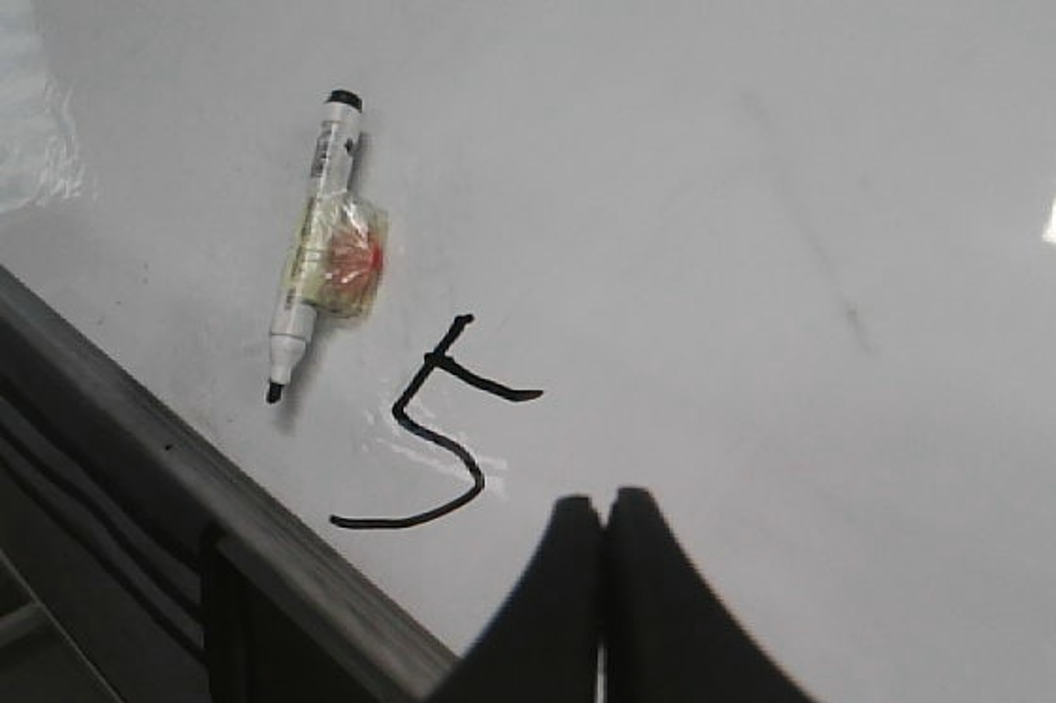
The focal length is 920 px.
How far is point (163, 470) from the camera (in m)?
0.37
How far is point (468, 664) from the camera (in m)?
0.08
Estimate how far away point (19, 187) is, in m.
0.47
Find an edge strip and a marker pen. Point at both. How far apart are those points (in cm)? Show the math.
Edge strip: pixel (210, 511), depth ~ 35.8 cm
Marker pen: pixel (330, 164), depth ~ 36.6 cm
Difference across the image ~ 14.2 cm
Depth difference = 36.6 - 35.8 = 0.8 cm
Straight-line distance = sqrt(difference across the image**2 + depth difference**2) = sqrt(14.2**2 + 0.8**2) = 14.2 cm
